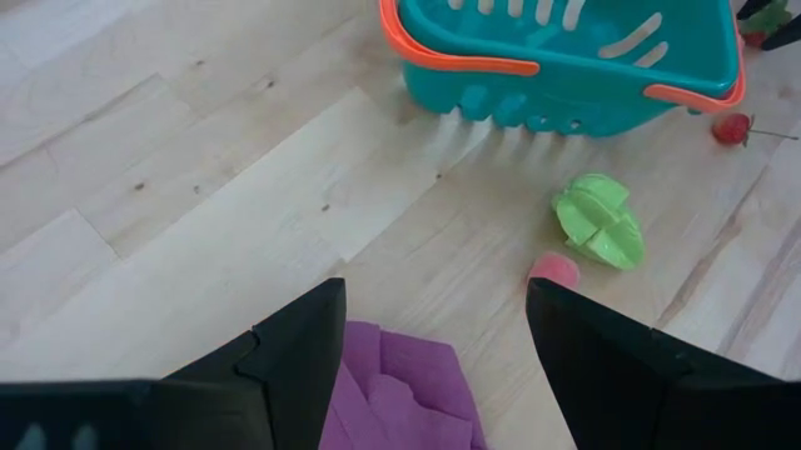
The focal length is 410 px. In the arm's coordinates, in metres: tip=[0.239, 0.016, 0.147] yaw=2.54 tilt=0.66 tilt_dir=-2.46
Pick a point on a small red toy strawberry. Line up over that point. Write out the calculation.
Small red toy strawberry: at (732, 129)
Going straight down, the gripper lands at: (371, 323)
Gap right in the picture ≈ 0.307 m
Gap up in the picture ≈ 0.164 m
Picture right, in the arm's axes = (cos(yaw), sin(yaw)) = (cos(2.54), sin(2.54)) = (-0.824, 0.566)
Picture up, in the arm's axes = (-sin(yaw), cos(yaw)) = (-0.566, -0.824)
Move = gap right × picture right + gap up × picture up = 0.307 × (-0.824, 0.566) + 0.164 × (-0.566, -0.824) = (-0.346, 0.039) m
New position = tip + move = (0.239, 0.016) + (-0.346, 0.039) = (-0.107, 0.055) m
Length of the move = √((-0.346)² + 0.039²) = 0.348 m
Lined up already (within 0.02 m)? 0.348 ≥ 0.02, so no
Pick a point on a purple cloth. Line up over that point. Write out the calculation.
Purple cloth: at (402, 408)
Going straight down, the gripper lands at: (371, 323)
Gap right in the picture ≈ 0.010 m
Gap up in the picture ≈ -0.041 m
Picture right, in the arm's axes = (cos(yaw), sin(yaw)) = (cos(2.54), sin(2.54)) = (-0.824, 0.566)
Picture up, in the arm's axes = (-sin(yaw), cos(yaw)) = (-0.566, -0.824)
Move = gap right × picture right + gap up × picture up = 0.010 × (-0.824, 0.566) + (-0.041) × (-0.566, -0.824) = (0.015, 0.039) m
New position = tip + move = (0.239, 0.016) + (0.015, 0.039) = (0.254, 0.055) m
Length of the move = √(0.015² + 0.039²) = 0.042 m
Lined up already (within 0.02 m)? 0.042 ≥ 0.02, so no
